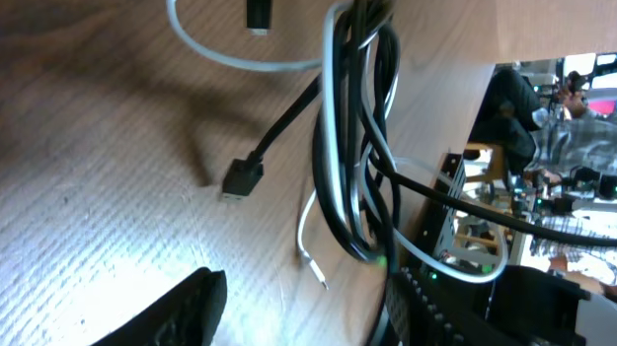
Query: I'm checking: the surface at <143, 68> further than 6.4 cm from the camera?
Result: Yep.
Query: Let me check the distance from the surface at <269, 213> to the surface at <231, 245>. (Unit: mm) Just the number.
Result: 33
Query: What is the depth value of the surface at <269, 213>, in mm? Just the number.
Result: 211
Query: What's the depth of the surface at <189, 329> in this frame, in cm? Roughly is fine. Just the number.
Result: 7
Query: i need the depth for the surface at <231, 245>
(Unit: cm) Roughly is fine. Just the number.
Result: 19
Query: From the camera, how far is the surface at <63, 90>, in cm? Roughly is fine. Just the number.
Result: 12
